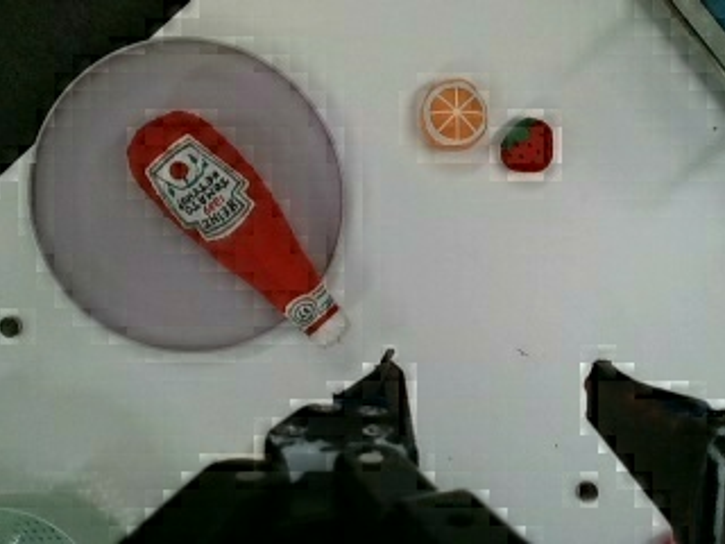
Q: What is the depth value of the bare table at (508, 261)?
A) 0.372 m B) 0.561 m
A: B) 0.561 m
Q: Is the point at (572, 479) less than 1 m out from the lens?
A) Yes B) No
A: A) Yes
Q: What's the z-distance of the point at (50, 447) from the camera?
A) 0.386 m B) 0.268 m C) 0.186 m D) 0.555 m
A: D) 0.555 m
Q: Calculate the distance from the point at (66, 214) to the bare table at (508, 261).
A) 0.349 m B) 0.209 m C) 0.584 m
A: A) 0.349 m
